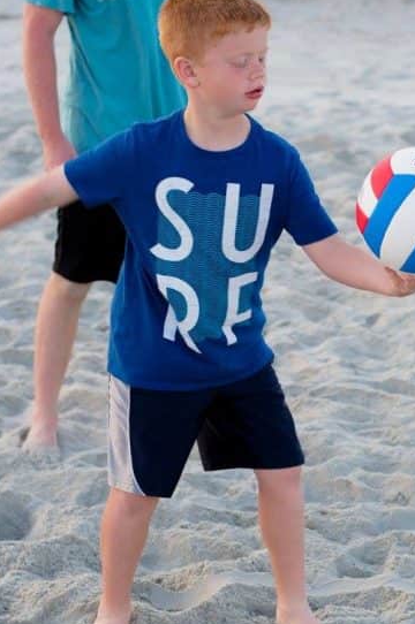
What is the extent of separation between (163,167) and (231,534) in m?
1.15

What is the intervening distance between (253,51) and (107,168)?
1.15 feet

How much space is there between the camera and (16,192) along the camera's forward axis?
2661 millimetres

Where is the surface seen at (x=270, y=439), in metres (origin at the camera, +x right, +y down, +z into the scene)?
(0.12, 0.25, 2.73)

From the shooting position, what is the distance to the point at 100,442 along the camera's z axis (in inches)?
158

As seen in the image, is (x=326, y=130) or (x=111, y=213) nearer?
(x=111, y=213)

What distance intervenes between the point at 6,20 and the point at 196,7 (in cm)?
1082

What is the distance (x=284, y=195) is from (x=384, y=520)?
3.84 ft

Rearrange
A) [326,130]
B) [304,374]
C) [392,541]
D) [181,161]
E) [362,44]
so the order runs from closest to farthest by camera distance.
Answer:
[181,161]
[392,541]
[304,374]
[326,130]
[362,44]

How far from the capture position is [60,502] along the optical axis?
359 cm

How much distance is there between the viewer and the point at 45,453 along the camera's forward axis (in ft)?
12.6

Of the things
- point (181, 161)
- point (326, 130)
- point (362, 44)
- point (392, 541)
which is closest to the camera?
point (181, 161)

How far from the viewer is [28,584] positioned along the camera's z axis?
315cm

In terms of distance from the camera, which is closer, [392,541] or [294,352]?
[392,541]

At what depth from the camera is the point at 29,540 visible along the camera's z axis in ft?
11.0

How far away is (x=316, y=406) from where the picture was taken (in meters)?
4.15

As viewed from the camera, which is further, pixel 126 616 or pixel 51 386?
pixel 51 386

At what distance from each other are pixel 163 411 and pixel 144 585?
0.66 metres

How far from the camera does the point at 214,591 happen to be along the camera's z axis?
3.09 metres

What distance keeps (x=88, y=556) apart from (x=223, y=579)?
0.35 meters

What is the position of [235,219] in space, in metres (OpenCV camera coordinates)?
(0.05, -0.18, 2.61)

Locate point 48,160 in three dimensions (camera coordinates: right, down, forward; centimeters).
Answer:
(-41, -40, 363)

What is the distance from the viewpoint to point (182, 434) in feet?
8.85
